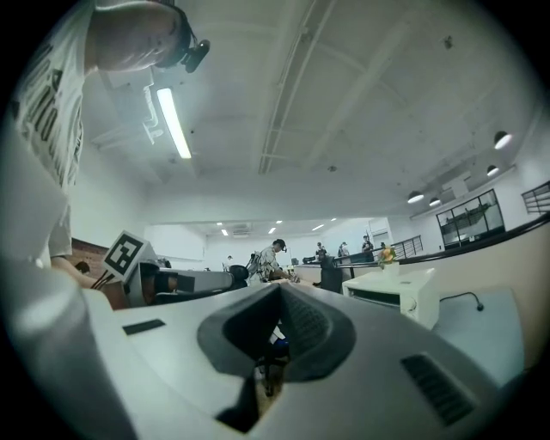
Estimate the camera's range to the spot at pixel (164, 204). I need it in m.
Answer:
2.556 meters
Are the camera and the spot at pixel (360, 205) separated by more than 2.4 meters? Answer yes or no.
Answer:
yes
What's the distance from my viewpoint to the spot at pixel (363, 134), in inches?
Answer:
93.7 inches
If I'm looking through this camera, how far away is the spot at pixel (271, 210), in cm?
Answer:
313.3 centimeters
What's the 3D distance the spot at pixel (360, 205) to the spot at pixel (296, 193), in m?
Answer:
2.248 meters
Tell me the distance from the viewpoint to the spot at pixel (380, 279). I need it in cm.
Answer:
51.6 centimeters
